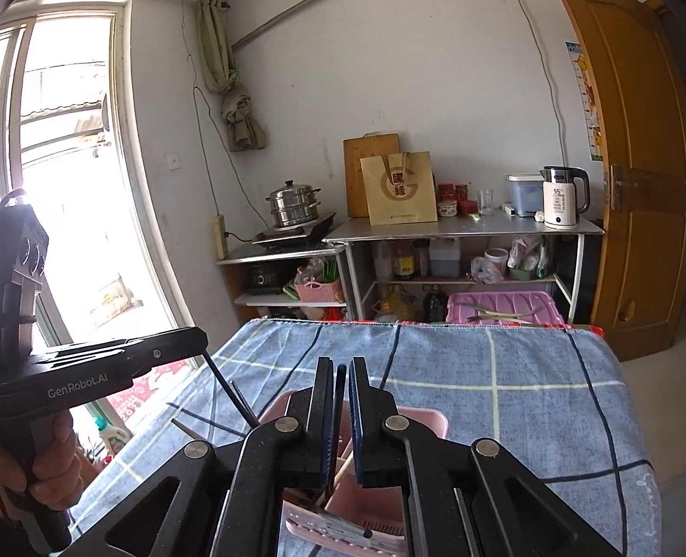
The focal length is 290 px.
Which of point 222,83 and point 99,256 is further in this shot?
point 99,256

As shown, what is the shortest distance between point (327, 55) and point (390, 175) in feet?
2.893

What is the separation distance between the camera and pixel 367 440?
2.85 inches

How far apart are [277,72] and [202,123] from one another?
0.556 metres

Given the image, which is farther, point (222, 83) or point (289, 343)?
point (222, 83)

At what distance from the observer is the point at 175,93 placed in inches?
43.78

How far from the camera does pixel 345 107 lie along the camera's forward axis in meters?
1.414

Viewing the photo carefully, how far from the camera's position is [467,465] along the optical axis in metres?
0.060

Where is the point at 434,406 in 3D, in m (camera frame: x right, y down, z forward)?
(0.126, 0.174, 0.357)

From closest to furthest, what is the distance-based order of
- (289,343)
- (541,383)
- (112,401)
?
(541,383) < (289,343) < (112,401)

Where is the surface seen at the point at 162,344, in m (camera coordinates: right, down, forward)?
(-0.106, 0.038, 0.144)

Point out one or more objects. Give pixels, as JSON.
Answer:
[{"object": "window", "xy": [57, 189]}]

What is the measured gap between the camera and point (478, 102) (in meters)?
1.165

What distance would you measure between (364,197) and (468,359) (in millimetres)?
1241

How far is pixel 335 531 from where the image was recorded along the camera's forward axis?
164 millimetres

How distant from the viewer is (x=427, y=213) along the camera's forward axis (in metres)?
1.252

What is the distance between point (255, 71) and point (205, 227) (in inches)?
41.62

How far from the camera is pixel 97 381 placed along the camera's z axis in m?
0.087
